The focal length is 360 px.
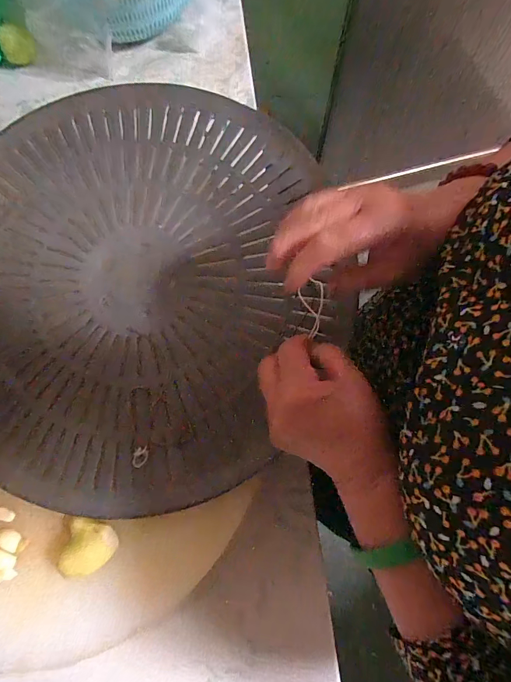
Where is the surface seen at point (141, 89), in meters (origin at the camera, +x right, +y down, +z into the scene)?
(-0.130, -0.286, 0.413)

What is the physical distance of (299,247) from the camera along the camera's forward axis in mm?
238

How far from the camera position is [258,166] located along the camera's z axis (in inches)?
15.55

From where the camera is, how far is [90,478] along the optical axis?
0.321 m

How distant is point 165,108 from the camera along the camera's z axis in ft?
1.353

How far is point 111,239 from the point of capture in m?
0.395

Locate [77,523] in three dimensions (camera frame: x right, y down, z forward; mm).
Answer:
(-156, 160, 313)

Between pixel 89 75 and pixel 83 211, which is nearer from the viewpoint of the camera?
pixel 83 211

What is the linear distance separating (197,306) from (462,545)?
0.937ft

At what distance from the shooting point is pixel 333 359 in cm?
26.6

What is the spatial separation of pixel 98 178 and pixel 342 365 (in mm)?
342

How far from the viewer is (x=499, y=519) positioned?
0.167 metres

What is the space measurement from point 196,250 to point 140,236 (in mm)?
66

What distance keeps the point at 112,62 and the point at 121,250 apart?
0.337m

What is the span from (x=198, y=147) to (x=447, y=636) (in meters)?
0.476

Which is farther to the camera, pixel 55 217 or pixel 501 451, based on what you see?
pixel 55 217

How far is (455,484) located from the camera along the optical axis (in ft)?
0.600

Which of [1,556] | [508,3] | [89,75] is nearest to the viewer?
[1,556]

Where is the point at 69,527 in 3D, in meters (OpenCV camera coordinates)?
(-0.165, 0.165, 0.315)

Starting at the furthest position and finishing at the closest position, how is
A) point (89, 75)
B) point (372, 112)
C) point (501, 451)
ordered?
point (372, 112), point (89, 75), point (501, 451)

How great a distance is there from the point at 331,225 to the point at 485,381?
0.422ft

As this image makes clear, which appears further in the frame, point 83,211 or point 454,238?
point 83,211

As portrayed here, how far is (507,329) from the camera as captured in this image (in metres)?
0.185
